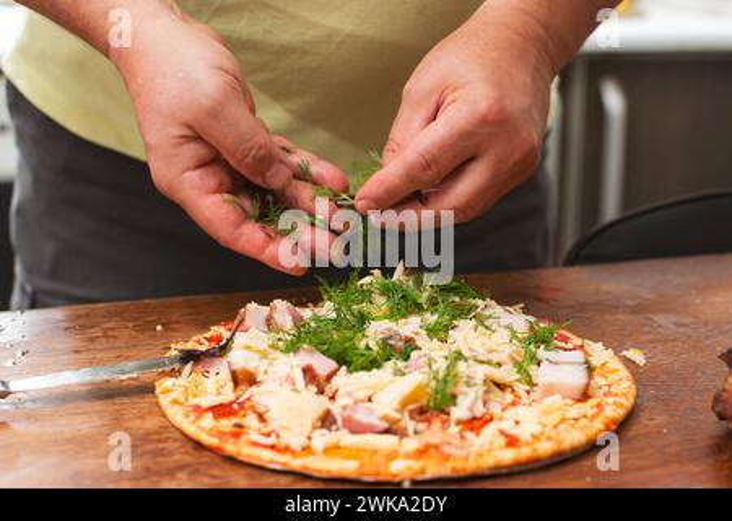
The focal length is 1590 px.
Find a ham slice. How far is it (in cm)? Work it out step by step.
Pixel: (563, 380)
Endpoints: (539, 378), (588, 381)
Size in pixels = √((588 − 539)² + (381 − 378)²) = 49 px
Real size ≈ 3.1 cm
Depth = focal length × real size ÷ size in pixels = 1590 × 3.1 ÷ 49 = 100.6 cm
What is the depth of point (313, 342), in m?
1.031
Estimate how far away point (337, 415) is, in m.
0.959
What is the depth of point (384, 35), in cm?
125.0
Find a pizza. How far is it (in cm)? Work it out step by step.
Pixel: (397, 383)
Endpoints: (156, 383), (635, 386)
Size in pixels = √((635 − 156)² + (386 − 383)²) = 479 px
Real size ≈ 30.1 cm
Depth = focal length × real size ÷ size in pixels = 1590 × 30.1 ÷ 479 = 99.9 cm
